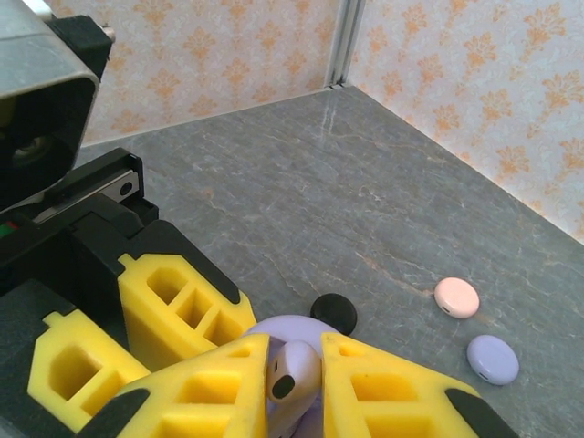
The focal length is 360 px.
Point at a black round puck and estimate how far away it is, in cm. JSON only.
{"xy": [333, 309], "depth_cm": 37.3}
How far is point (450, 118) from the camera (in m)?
0.659
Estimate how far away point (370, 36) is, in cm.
74.5
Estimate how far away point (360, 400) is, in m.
0.071
